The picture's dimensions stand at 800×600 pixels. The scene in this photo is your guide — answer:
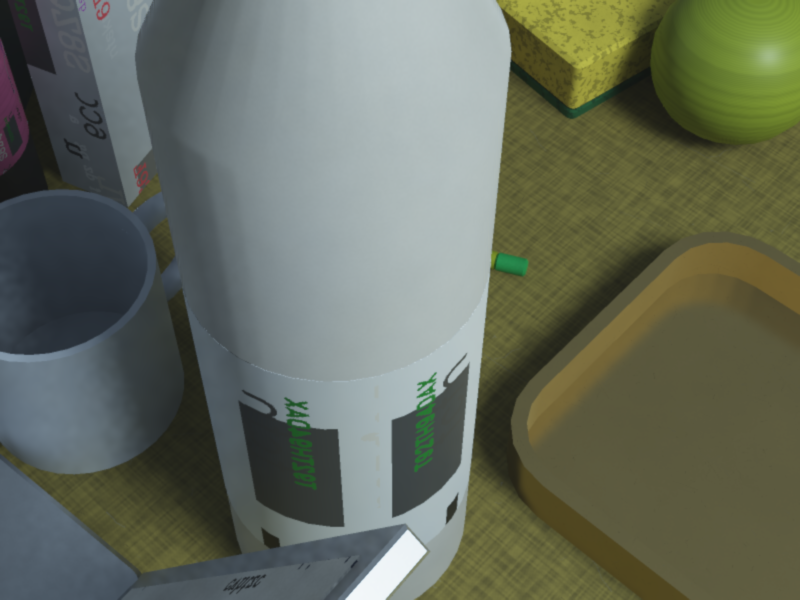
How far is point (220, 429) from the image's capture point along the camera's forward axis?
0.39 metres

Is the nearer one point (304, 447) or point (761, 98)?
point (304, 447)

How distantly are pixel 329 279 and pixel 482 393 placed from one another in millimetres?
226

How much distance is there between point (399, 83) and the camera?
26.5cm

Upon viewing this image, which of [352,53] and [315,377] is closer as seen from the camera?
[352,53]

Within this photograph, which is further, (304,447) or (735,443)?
(735,443)

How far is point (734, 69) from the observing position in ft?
1.79

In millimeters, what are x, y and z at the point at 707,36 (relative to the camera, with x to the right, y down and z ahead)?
(134, -115, 549)

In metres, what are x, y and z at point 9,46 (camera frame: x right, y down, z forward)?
(-0.181, -0.117, 0.584)

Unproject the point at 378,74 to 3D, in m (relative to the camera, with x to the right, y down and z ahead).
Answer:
(-0.004, -0.047, 0.263)

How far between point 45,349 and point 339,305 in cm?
25.3

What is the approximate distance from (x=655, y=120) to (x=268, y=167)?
1.232 ft

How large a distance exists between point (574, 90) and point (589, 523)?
0.23 metres

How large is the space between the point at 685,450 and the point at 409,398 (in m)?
0.19

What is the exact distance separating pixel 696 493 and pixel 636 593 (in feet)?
0.16

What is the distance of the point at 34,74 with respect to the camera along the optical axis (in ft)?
1.73

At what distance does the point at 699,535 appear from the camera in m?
0.47

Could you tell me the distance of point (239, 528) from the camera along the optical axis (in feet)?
1.47

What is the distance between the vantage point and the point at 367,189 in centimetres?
27.4

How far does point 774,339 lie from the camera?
527mm

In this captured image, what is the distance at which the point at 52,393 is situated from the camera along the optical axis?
445 millimetres

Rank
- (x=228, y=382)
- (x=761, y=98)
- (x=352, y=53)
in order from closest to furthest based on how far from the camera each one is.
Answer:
(x=352, y=53)
(x=228, y=382)
(x=761, y=98)

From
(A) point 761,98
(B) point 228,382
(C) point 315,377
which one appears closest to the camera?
(C) point 315,377
